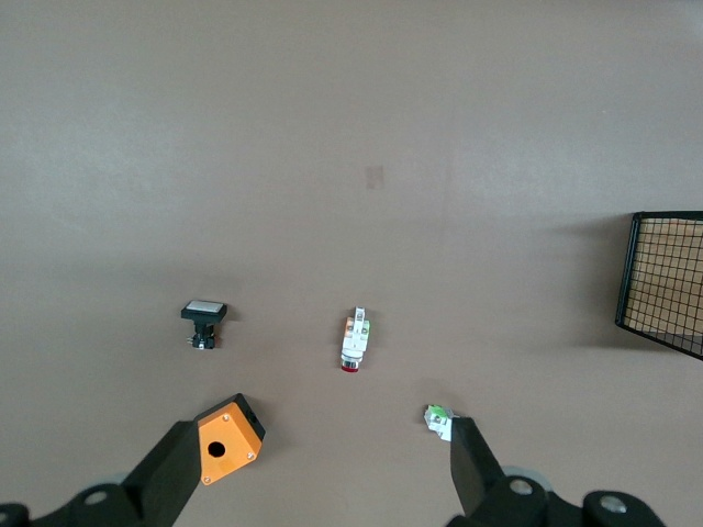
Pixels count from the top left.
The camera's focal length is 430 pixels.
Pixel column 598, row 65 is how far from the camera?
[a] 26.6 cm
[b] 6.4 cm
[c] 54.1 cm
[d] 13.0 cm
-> c
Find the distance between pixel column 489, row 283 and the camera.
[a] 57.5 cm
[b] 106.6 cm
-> a
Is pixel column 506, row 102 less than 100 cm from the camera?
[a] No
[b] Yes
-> b
